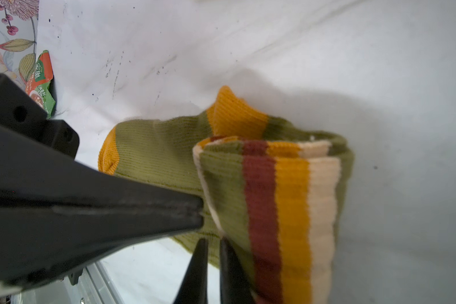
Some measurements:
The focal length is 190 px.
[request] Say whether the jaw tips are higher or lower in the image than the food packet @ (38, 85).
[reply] Lower.
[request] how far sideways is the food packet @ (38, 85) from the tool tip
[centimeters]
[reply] Left by 31.0 centimeters.
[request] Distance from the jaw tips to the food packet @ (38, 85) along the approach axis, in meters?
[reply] 0.294 meters.
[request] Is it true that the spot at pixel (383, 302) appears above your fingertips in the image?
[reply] No.
